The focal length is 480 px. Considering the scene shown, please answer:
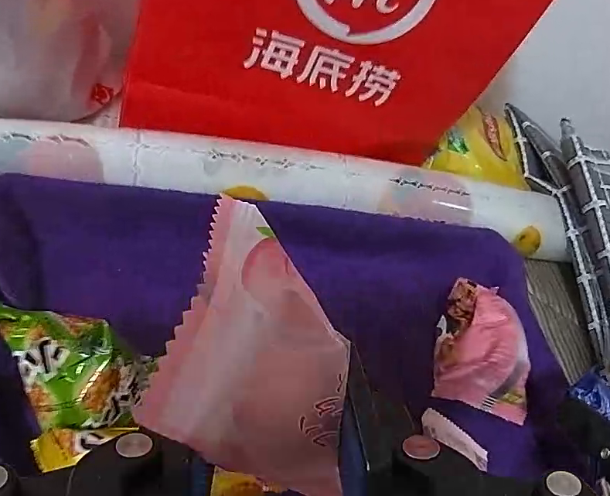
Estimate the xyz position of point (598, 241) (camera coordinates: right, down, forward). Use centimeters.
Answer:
(25.2, -0.4, 35.2)

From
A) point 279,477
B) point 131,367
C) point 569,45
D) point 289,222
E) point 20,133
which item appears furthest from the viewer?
point 569,45

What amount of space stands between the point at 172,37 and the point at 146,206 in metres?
0.097

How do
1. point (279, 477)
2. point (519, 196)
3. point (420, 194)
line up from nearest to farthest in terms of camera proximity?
point (279, 477) < point (420, 194) < point (519, 196)

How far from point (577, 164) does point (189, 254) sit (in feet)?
1.099

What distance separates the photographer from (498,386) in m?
0.244

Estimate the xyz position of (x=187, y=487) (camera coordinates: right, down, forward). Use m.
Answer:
(-0.020, 0.042, 0.073)

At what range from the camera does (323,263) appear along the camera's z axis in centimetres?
28.7

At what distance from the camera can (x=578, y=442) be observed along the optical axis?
0.187 m

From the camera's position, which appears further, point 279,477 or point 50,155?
point 50,155

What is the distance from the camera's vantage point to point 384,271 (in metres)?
0.303

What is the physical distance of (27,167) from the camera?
0.666 ft

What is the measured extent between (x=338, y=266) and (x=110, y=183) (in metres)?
0.143

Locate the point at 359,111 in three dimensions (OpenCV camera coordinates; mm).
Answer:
(36, -89, 300)

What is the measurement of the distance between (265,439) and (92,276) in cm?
16.6

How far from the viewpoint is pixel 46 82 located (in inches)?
9.11

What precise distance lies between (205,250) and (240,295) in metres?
0.167

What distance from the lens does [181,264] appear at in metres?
0.248

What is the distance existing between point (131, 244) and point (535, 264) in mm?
353

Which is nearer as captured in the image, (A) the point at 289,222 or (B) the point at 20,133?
(B) the point at 20,133

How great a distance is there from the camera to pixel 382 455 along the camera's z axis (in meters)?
0.079

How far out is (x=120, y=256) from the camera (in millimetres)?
234

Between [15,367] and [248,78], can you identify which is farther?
[248,78]
